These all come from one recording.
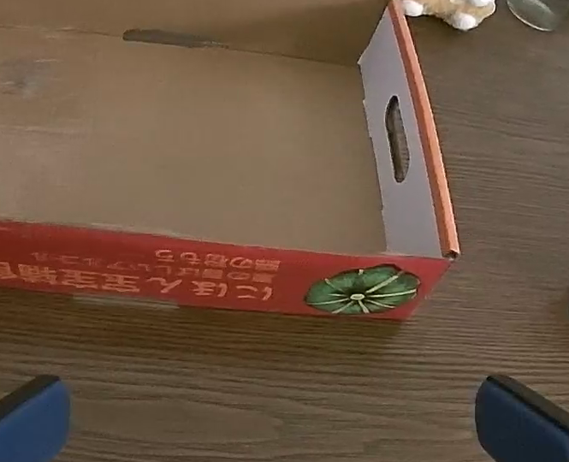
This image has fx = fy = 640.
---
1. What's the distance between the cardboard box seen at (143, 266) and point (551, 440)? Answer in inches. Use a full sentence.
The segment joining the cardboard box seen at (143, 266) and point (551, 440) has a length of 9.5in.
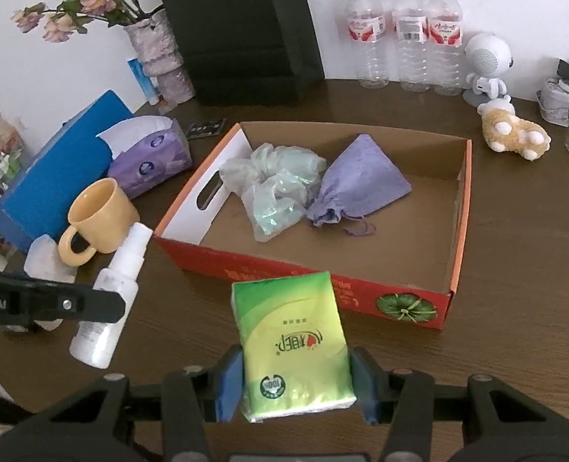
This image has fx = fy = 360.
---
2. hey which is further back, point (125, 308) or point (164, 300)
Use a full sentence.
For point (125, 308) versus point (164, 300), the deeper object is point (164, 300).
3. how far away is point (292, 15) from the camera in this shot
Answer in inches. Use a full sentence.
The range from the camera to point (292, 15) is 22.7in.
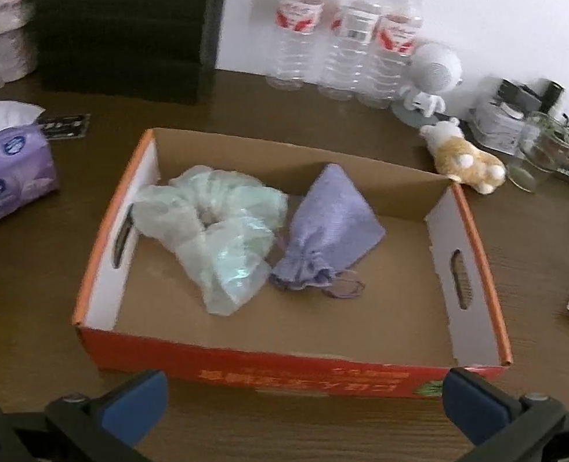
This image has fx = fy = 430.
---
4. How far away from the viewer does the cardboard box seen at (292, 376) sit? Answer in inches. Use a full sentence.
The distance between the lens and the cardboard box seen at (292, 376) is 12.1in.
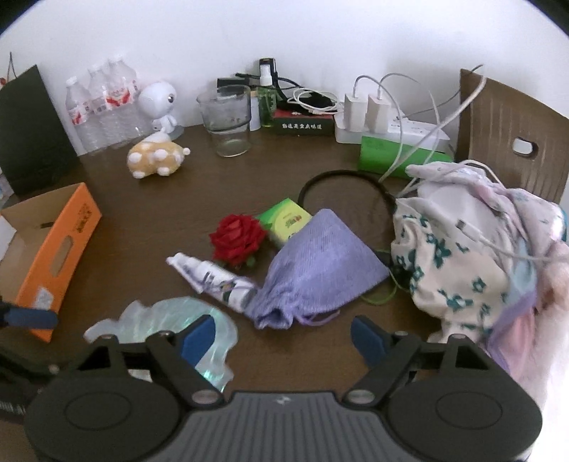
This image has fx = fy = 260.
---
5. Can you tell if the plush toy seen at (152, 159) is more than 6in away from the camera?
yes
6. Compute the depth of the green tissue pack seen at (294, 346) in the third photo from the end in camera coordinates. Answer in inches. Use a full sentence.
The green tissue pack seen at (294, 346) in the third photo from the end sits 5.6in from the camera.
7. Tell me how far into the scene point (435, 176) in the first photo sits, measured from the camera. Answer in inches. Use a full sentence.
Point (435, 176) in the first photo has a depth from the camera of 13.8in.
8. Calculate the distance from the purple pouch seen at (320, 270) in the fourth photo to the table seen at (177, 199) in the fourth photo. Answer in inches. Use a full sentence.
The table seen at (177, 199) in the fourth photo lies at a distance from the purple pouch seen at (320, 270) in the fourth photo of about 9.8in.
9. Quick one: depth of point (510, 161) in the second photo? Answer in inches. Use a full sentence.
The z-distance from the camera to point (510, 161) in the second photo is 18.1in.
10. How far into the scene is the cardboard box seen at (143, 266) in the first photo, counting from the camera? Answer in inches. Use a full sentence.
Looking through the camera, the cardboard box seen at (143, 266) in the first photo is about 12.2in away.
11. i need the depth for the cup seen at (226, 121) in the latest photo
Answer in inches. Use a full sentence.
Along the camera's viewing axis, the cup seen at (226, 121) in the latest photo is 14.2in out.
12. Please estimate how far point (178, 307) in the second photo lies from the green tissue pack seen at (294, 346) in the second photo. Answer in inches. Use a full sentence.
The distance separating point (178, 307) in the second photo and the green tissue pack seen at (294, 346) in the second photo is roughly 12.8in.
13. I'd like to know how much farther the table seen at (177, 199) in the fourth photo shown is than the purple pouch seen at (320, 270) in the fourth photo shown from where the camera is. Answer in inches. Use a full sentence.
Taking the purple pouch seen at (320, 270) in the fourth photo shown as the reference, the table seen at (177, 199) in the fourth photo shown is farther away by 5.2in.
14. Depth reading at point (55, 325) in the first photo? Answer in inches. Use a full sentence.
The camera is separated from point (55, 325) in the first photo by 13.0in.
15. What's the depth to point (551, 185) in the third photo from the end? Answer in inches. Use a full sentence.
The scene depth at point (551, 185) in the third photo from the end is 16.3in.
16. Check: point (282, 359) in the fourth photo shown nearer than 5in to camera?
no
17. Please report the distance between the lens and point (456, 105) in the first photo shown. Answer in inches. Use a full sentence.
Point (456, 105) in the first photo shown lies at roughly 19.8in from the camera.
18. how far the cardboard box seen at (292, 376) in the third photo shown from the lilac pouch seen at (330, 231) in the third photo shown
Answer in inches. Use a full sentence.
The lilac pouch seen at (330, 231) in the third photo shown lies at a distance from the cardboard box seen at (292, 376) in the third photo shown of about 5.8in.
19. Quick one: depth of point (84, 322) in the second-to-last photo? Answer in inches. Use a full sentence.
The camera sees point (84, 322) in the second-to-last photo at a depth of 10.8in.
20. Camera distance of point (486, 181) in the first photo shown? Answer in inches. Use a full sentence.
Point (486, 181) in the first photo shown has a depth from the camera of 18.1in.
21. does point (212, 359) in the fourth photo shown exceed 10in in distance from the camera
no
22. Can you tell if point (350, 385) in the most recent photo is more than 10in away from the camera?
no
